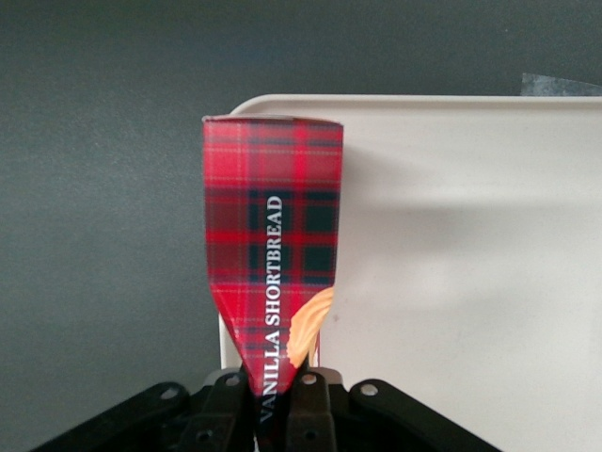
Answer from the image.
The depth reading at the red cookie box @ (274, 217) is 11 cm.
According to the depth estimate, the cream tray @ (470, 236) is 22 cm from the camera.
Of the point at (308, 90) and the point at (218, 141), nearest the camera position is the point at (218, 141).
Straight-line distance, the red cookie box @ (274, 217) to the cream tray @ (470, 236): 16 cm.
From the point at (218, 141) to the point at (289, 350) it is 7 cm.
